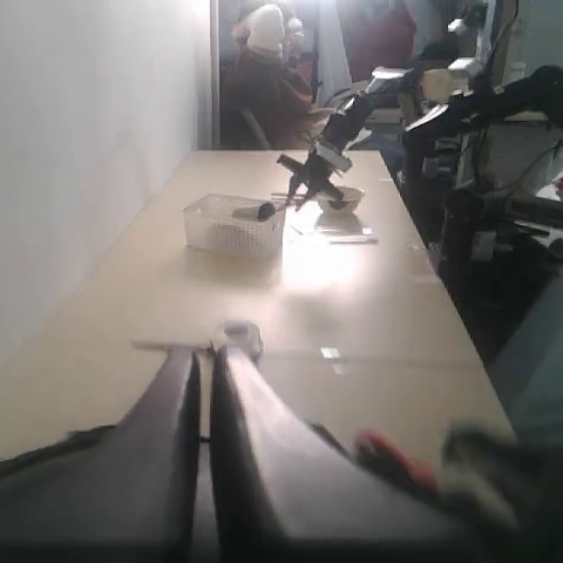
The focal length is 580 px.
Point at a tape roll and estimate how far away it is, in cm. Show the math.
Location: (242, 334)
Endpoints: (215, 330), (263, 345)
Apparent span = √((263 - 215)² + (345 - 330)²) = 50 px
Actual span ≈ 7.2 cm
Depth = focal length × actual span / apparent span = 580 × 7.2 / 50 = 83.5 cm
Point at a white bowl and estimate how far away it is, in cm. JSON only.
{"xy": [352, 194], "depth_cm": 129.0}
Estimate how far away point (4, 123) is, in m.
0.73
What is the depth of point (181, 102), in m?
1.69
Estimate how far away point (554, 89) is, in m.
0.90
